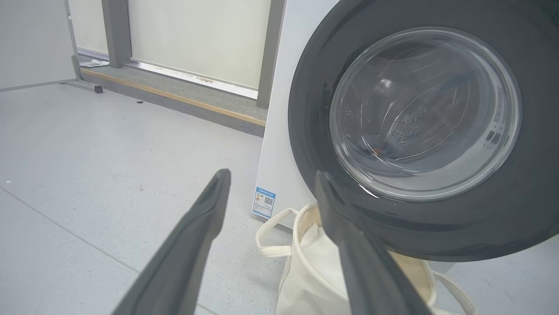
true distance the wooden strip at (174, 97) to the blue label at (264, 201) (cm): 122
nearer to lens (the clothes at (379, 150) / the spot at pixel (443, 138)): spot at pixel (443, 138)
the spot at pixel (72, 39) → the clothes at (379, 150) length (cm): 222
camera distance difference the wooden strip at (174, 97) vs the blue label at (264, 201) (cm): 82
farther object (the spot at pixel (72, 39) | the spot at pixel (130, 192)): spot at pixel (72, 39)
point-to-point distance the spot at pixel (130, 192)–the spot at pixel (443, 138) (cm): 104
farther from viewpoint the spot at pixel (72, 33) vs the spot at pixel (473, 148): spot at pixel (72, 33)
